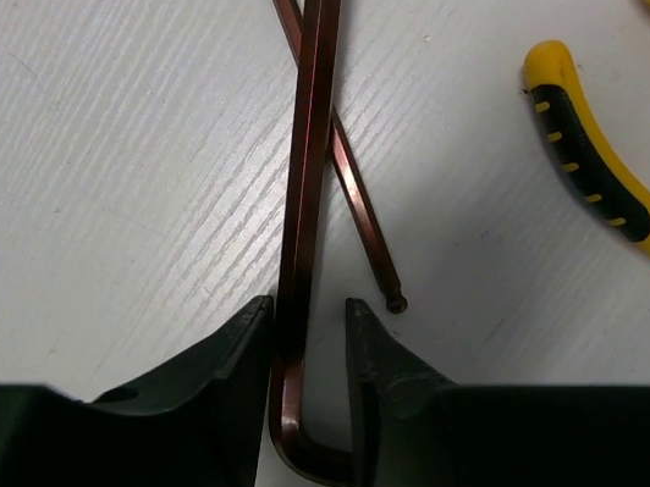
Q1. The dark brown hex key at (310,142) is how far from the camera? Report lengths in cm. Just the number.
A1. 14.3

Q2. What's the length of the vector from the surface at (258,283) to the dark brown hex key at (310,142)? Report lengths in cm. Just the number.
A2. 4.8

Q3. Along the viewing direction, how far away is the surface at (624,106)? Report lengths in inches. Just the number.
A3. 5.4

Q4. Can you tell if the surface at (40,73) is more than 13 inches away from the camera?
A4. no

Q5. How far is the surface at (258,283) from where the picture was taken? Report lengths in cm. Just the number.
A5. 15.4

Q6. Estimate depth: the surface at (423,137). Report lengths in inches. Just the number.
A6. 5.7

